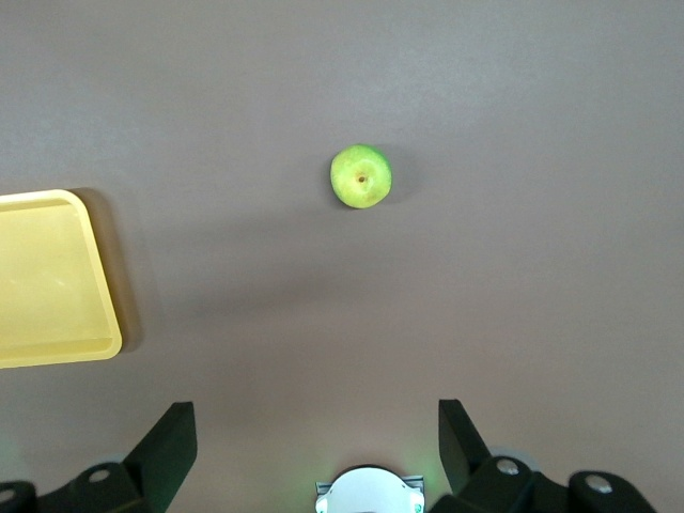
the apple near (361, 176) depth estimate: 509 millimeters
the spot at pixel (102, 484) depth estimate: 100 millimeters
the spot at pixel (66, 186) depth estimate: 595 millimeters
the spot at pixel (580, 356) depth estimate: 624 millimeters
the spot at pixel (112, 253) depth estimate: 619 millimeters
